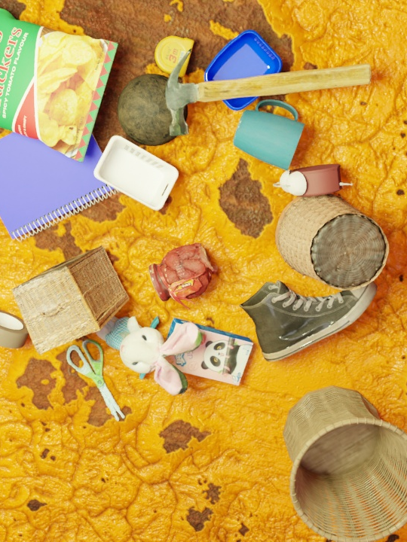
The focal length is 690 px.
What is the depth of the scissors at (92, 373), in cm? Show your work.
Opposite edges: (67, 349), (125, 418)
Actual size across the view: about 16.7 cm
Apparent size = sqrt((125 - 67)^2 + (418 - 349)^2) = 90 px
Depth = focal length * actual size / apparent size = 690 * 16.7 / 90 = 128.0 cm
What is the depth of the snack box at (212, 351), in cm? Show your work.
Opposite edges: (173, 356), (243, 375)
Actual size across the view: about 13.0 cm
Apparent size = sqrt((243 - 173)^2 + (375 - 356)^2) = 73 px
Depth = focal length * actual size / apparent size = 690 * 13.0 / 73 = 122.9 cm
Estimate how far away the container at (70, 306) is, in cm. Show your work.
Opposite edges: (23, 321), (119, 279)
Actual size across the view: about 17.6 cm
Apparent size = sqrt((119 - 23)^2 + (321 - 279)^2) = 105 px
Depth = focal length * actual size / apparent size = 690 * 17.6 / 105 = 115.7 cm
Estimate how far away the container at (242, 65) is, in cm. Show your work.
Opposite edges: (223, 102), (276, 54)
Actual size across the view: about 11.9 cm
Apparent size = sqrt((276 - 223)^2 + (102 - 54)^2) = 72 px
Depth = focal length * actual size / apparent size = 690 * 11.9 / 72 = 114.0 cm
